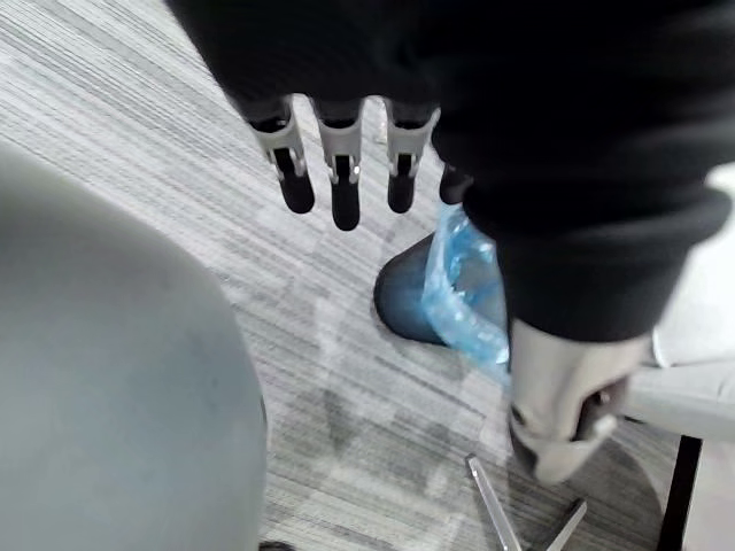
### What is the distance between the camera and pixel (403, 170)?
Roughly 0.152 m from the viewpoint.

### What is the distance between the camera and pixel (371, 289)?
Roughly 0.621 m from the viewpoint.

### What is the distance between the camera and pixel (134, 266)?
Roughly 0.156 m from the viewpoint.

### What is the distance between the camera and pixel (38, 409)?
Roughly 0.106 m from the viewpoint.

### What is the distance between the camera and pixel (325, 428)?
Roughly 0.559 m from the viewpoint.

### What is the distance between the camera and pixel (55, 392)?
Roughly 0.110 m from the viewpoint.

